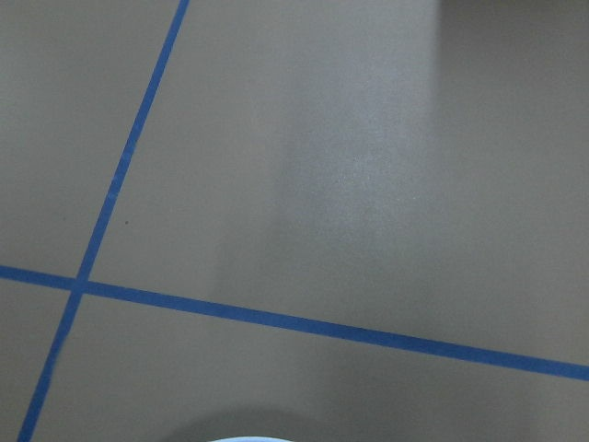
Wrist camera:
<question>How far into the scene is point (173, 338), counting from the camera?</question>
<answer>around 31.5 centimeters</answer>
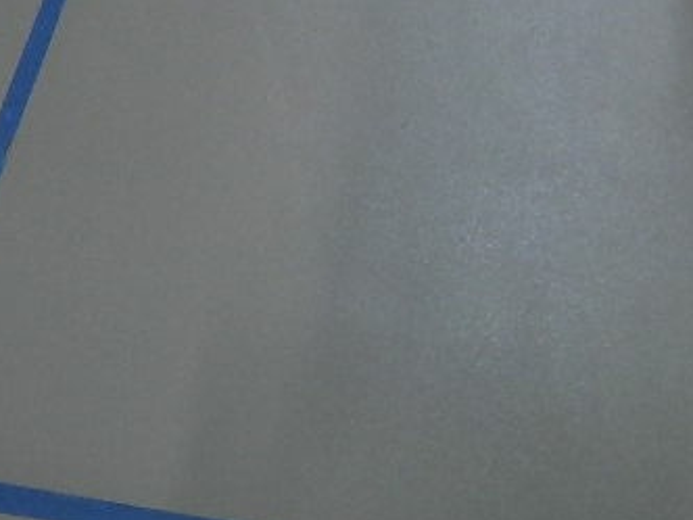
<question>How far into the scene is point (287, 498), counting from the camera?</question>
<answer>around 32.0 centimeters</answer>
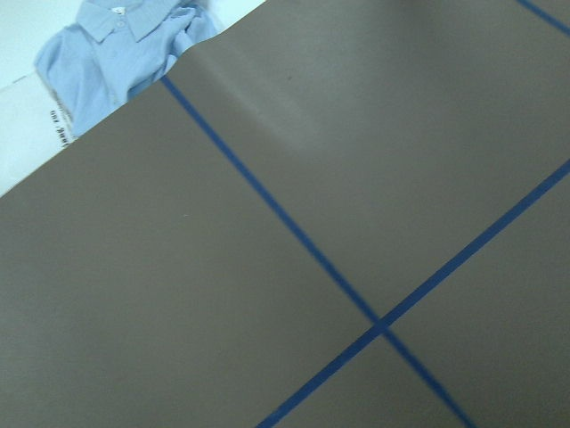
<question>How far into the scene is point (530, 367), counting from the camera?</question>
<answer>around 37.8 centimeters</answer>
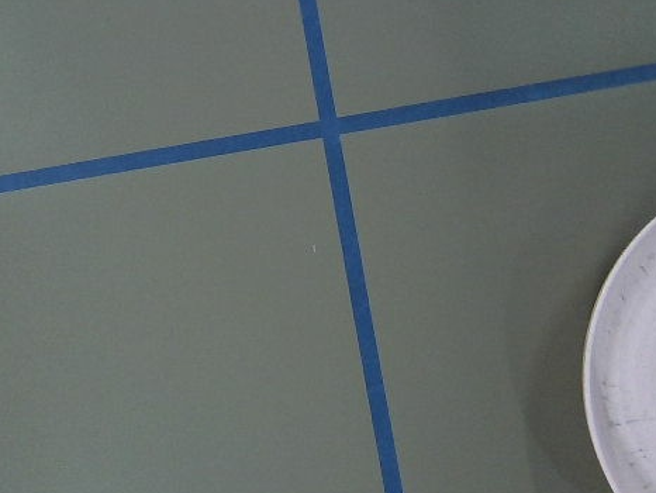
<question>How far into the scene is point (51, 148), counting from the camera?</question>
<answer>around 36.7 centimeters</answer>
